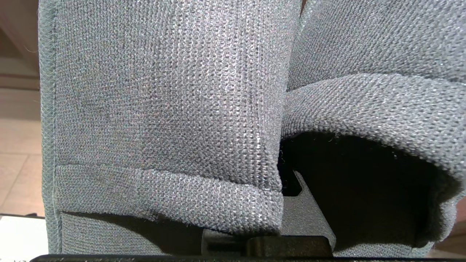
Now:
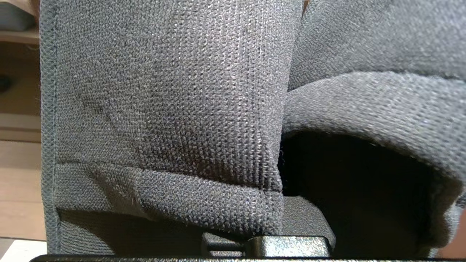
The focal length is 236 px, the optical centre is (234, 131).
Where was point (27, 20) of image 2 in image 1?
out of view
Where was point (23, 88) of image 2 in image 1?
out of view
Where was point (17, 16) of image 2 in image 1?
out of view
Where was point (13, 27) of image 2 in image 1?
out of view
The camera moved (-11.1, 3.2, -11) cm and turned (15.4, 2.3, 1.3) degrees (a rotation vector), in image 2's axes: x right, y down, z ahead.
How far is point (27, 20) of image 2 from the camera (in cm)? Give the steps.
In image 1: out of view, so can't triangulate
Depth ~ 66.6 cm
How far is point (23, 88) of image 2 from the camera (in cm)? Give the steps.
In image 1: out of view, so can't triangulate
Depth ~ 103.4 cm
